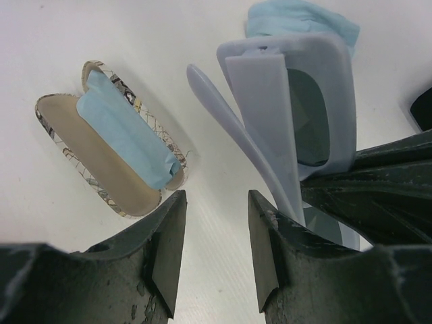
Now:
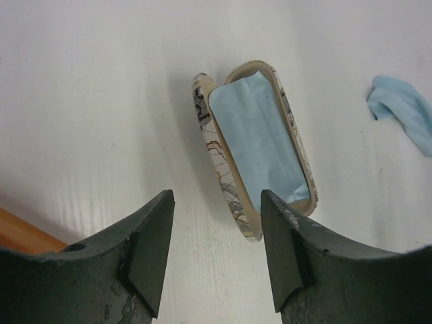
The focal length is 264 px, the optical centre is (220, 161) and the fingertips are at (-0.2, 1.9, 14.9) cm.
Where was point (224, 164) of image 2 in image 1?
[79, 164]
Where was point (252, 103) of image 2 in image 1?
[110, 98]
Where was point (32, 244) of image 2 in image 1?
out of view
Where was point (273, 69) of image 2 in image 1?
[98, 63]
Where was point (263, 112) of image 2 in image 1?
[118, 102]
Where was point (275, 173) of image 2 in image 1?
[148, 152]
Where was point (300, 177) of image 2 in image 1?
[164, 146]
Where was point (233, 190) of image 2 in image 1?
[94, 182]
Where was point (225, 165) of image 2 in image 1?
[80, 164]
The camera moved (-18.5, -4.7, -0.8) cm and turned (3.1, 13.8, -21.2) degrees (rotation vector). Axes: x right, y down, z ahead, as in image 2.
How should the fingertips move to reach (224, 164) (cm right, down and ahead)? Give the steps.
Same point in image 1: (79, 164)
Lens distortion: small
Without the rotation = (79, 164) rotated by (-3.1, -13.8, 21.2) degrees = (-7, 106)
Disparity in x = -7 − 224 = -231 px
Pixels from centre = -7 − 220 = -227 px
Depth = (focal length × move right − pixels from centre × move ahead) / disparity = (264 × (-18.5) − (-227) × (-0.8)) / (-231) = (-4884 − 181.6) / (-231) = -5065.6 / (-231) = 21.9 cm
Right of the camera = (x − centre x) × depth / focal length = (224 − 220) × 21.9 / 264 = 0.3 cm
Down from the camera = (y − centre y) × depth / focal length = (164 − 161) × 21.9 / 264 = 0.2 cm
From the fingertips = (right, down, depth) − fingertips = (0.3, 0.2, 21.9) − (-0.2, 1.9, 14.9) = (0.5, -1.7, 7.0) cm
Between the fingers? no
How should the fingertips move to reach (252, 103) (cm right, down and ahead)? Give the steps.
Same point in image 1: (110, 98)
Lens distortion: small
Without the rotation = (110, 98) rotated by (-3.1, -13.8, 21.2) degrees = (63, 54)
Disparity in x = 63 − 252 = -189 px
Pixels from centre = 63 − 220 = -157 px
Depth = (focal length × move right − pixels from centre × move ahead) / disparity = (264 × (-18.5) − (-157) × (-0.8)) / (-189) = (-4884 − 125.6) / (-189) = -5009.6 / (-189) = 26.5 cm
Right of the camera = (x − centre x) × depth / focal length = (252 − 220) × 26.5 / 264 = 3.2 cm
Down from the camera = (y − centre y) × depth / focal length = (103 − 161) × 26.5 / 264 = -5.8 cm
From the fingertips = (right, down, depth) − fingertips = (3.2, -5.8, 26.5) − (-0.2, 1.9, 14.9) = (3.4, -7.7, 11.6) cm
Between the fingers? no
